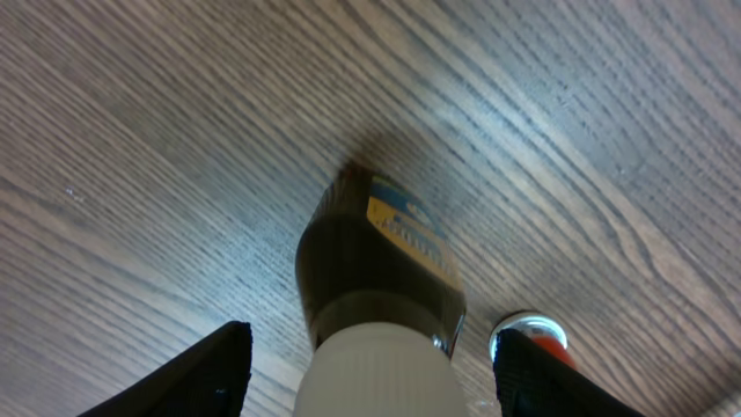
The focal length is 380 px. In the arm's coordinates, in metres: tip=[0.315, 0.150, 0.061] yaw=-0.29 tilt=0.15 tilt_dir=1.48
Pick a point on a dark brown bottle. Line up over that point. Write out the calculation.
Dark brown bottle: at (376, 272)
Where the gripper would land: (375, 238)
Error right in the image ≈ 0.002 m
Error up in the image ≈ 0.022 m, after correcting for the viewing angle (in raw pixels, the point is below the landing spot)
Image right, in the arm's axes = (cos(yaw), sin(yaw)) = (cos(-0.29), sin(-0.29)) = (0.958, -0.286)
Image up, in the arm's axes = (-sin(yaw), cos(yaw)) = (0.286, 0.958)
Move = error right * image right + error up * image up = 0.002 * (0.958, -0.286) + 0.022 * (0.286, 0.958) = (0.008, 0.021) m
Target = tip + move = (0.315, 0.150) + (0.008, 0.021) = (0.323, 0.171) m
Distance to move = sqrt(0.008^2 + 0.021^2) = 0.022 m
Lined up before moving (within 0.02 m)? 0.022 >= 0.02, so no
